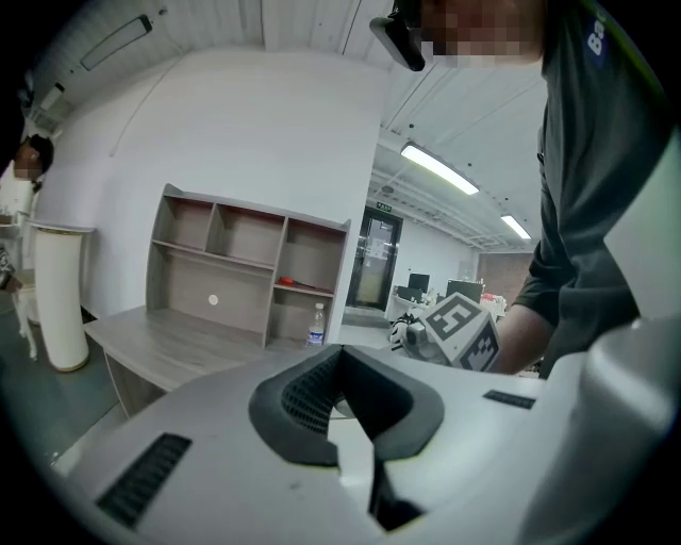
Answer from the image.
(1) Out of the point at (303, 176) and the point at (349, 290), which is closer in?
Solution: point at (303, 176)
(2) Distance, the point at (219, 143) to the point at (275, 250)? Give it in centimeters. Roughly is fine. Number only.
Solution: 68
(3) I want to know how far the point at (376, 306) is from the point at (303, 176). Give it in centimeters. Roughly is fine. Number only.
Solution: 355
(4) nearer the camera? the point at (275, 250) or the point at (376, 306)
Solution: point at (275, 250)
